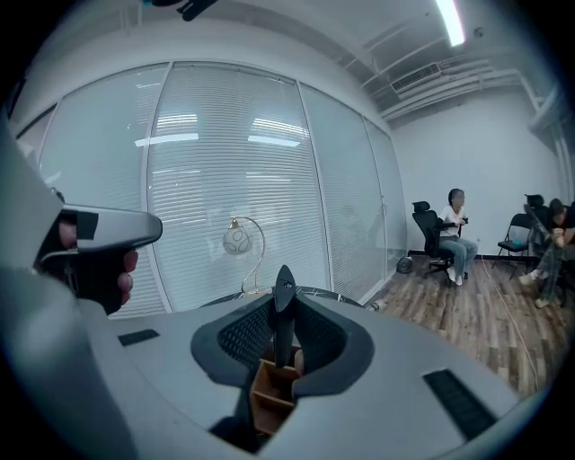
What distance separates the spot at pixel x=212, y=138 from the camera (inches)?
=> 25 in
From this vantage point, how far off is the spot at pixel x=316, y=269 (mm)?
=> 969 mm
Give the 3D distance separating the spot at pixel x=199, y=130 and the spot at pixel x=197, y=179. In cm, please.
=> 31 cm
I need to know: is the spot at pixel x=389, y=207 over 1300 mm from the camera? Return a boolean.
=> True
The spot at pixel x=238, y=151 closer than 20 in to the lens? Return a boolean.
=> False
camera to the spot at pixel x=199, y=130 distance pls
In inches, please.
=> 24 in
